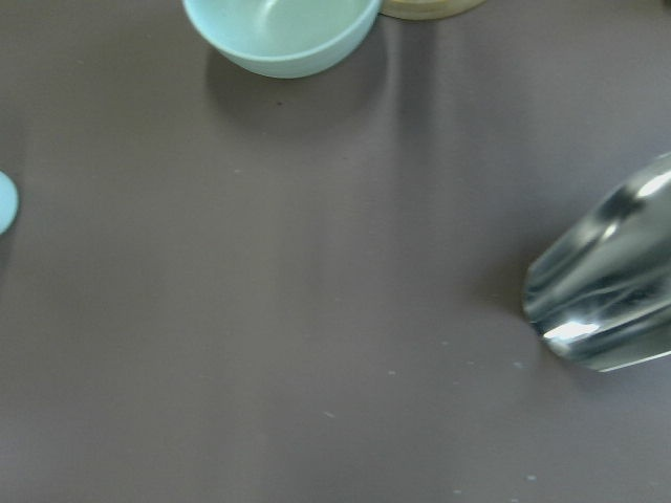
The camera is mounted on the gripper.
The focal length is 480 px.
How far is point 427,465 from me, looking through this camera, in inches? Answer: 11 in.
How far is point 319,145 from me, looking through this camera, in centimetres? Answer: 34 cm.
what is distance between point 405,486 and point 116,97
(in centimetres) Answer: 34 cm.
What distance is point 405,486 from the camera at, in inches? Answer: 11 in.
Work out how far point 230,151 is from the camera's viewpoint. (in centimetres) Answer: 35 cm.
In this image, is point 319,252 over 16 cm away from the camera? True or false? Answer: True.
